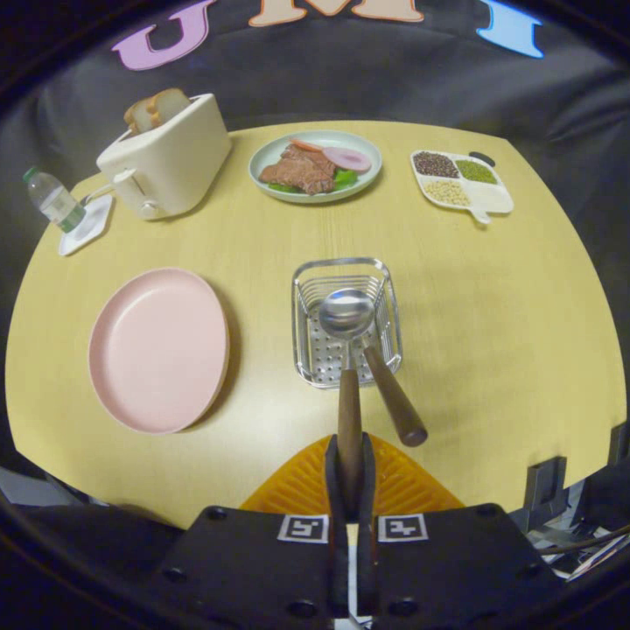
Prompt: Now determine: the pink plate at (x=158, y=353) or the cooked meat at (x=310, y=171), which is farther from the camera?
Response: cooked meat

